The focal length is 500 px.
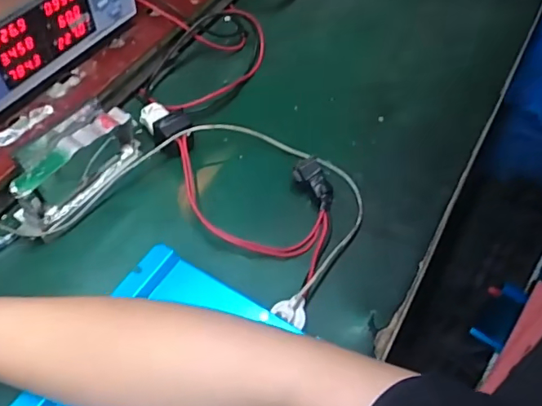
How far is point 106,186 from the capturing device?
52.6 centimetres

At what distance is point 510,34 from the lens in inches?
29.43

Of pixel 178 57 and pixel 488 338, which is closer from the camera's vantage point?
pixel 178 57

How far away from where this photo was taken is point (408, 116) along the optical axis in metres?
0.61

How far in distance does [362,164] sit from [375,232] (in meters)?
0.09

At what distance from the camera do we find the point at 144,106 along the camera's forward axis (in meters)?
0.59

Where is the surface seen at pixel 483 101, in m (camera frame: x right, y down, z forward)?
(0.268, -0.128, 0.638)

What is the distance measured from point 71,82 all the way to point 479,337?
3.599 feet

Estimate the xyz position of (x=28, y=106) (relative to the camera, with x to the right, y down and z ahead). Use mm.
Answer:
(-258, -103, 529)

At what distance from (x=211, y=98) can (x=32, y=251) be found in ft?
0.86

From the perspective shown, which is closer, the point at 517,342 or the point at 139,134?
the point at 139,134

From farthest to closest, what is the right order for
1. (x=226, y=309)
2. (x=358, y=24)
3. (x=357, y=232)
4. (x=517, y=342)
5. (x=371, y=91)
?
(x=517, y=342) → (x=358, y=24) → (x=371, y=91) → (x=357, y=232) → (x=226, y=309)

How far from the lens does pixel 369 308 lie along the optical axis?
0.47 meters

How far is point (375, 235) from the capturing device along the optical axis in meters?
0.52

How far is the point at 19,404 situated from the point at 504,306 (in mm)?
1068

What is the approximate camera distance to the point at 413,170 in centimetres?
57.4

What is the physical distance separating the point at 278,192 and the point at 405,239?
0.14 metres

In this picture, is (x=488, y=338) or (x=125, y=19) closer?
(x=125, y=19)

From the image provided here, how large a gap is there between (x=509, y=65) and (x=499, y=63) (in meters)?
0.02

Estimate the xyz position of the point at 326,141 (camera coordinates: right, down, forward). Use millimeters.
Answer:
(64, -72, 588)

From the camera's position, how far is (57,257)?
489 mm

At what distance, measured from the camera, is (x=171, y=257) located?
419 millimetres

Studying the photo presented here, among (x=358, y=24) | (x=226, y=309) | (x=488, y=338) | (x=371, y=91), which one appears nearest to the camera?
(x=226, y=309)
